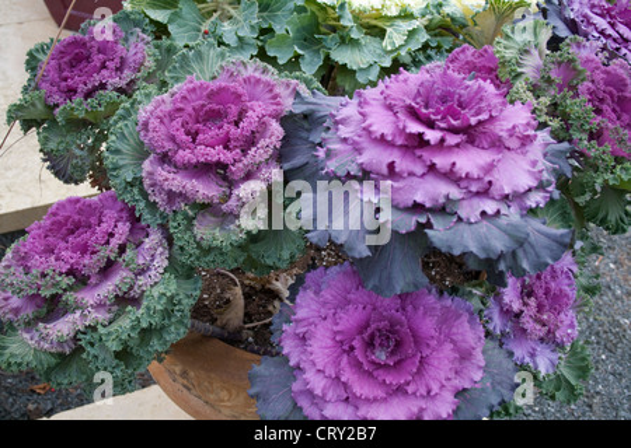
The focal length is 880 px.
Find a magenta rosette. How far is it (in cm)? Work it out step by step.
Position in the image: (443, 144)
Opposite edges: (334, 119), (547, 167)
Span in pixels = sqrt((547 - 334)**2 + (167 - 119)**2) = 218 px
Real span ~ 18.1 cm
Distance = focal length * real span / span in pixels = 880 * 18.1 / 218 = 73.1 cm
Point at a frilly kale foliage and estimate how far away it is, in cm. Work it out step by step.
Position in the image: (206, 158)
Opposite edges: (192, 46), (223, 268)
Span in pixels = sqrt((223 - 192)**2 + (268 - 46)**2) = 224 px
Real span ~ 20.2 cm
Distance = focal length * real span / span in pixels = 880 * 20.2 / 224 = 79.4 cm
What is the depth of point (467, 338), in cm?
77.1
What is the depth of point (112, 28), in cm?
97.8
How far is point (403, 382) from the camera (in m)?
0.748
